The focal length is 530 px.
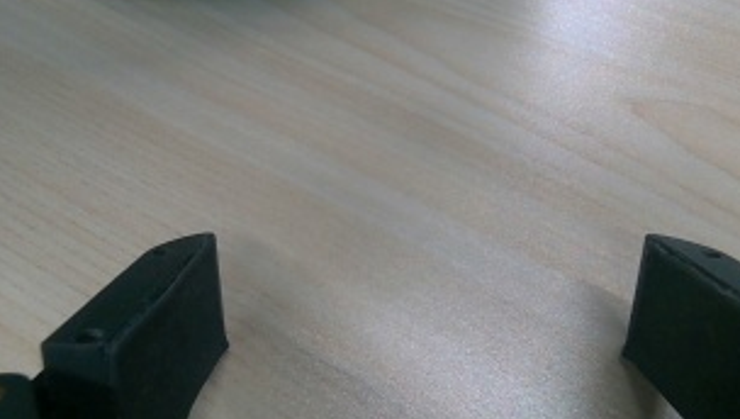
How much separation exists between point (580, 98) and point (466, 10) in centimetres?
4.2

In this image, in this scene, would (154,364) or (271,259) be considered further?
(271,259)

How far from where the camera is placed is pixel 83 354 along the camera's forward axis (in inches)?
2.29

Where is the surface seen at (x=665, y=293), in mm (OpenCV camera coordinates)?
(45, 13, 79)

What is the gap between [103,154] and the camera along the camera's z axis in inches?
5.08

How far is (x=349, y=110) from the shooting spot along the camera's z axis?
134mm

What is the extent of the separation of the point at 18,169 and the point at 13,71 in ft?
0.110

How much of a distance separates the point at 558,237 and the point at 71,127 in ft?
0.394

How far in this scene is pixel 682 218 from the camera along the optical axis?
117 mm

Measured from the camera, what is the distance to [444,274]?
112mm

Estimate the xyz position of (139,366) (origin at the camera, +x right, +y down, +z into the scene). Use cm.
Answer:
(-2.8, 1.9, 6.4)

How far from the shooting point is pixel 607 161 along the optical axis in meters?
0.125

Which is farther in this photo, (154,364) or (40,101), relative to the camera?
(40,101)

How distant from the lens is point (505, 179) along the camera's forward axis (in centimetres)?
12.3

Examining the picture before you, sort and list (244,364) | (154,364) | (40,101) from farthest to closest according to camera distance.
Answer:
(40,101)
(244,364)
(154,364)

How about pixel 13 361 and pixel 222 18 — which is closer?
pixel 13 361

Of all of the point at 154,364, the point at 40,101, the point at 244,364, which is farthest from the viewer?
the point at 40,101

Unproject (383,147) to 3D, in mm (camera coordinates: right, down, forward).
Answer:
(3, -15, 128)

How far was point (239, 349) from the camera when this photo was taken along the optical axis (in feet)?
0.342

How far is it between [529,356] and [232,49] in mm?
108

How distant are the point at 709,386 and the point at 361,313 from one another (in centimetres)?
6.1

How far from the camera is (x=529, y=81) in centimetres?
13.8
